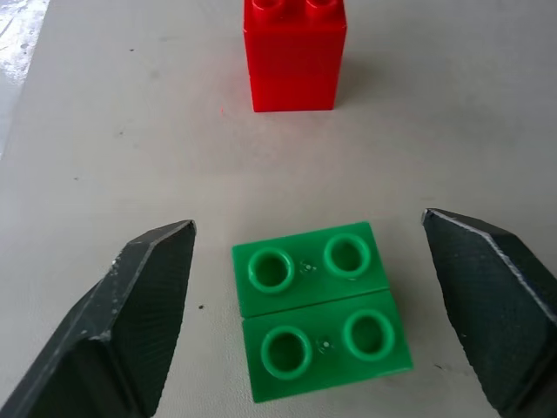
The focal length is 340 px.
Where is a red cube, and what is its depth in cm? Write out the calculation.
Position in the image: (295, 54)
Edges: (246, 56), (342, 56)
Apparent size = 342 − 246 = 96 px
True size ≈ 3.1 cm
Distance = focal length × true size ÷ apparent size = 340 × 3.1 ÷ 96 = 11.0 cm
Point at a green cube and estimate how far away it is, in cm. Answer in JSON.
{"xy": [321, 308], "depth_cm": 8.5}
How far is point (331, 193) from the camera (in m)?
0.115
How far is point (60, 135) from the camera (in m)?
0.131
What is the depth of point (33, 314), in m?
0.104
